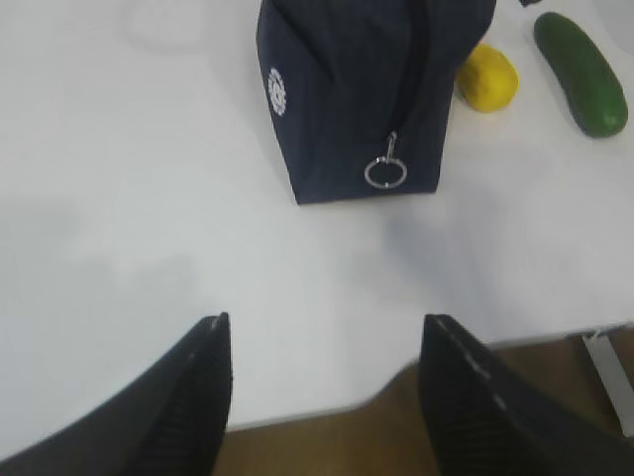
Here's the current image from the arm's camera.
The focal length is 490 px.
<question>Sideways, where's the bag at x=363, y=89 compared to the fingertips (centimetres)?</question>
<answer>right by 2.2 cm</answer>
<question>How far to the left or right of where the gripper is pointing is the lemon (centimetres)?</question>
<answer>right by 14.1 cm</answer>
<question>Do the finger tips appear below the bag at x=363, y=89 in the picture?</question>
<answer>yes</answer>
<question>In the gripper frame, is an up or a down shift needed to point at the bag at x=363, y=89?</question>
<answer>up</answer>
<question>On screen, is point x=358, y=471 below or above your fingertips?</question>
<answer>below</answer>
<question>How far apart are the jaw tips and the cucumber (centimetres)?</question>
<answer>42.9 cm</answer>
